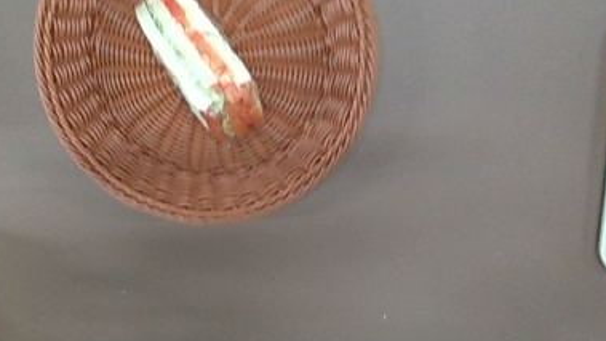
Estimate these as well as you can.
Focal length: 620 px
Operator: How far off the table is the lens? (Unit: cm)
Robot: about 60 centimeters
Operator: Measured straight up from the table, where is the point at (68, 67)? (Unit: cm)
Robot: about 4 centimeters
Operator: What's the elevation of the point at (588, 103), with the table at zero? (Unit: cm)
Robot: about 0 centimeters
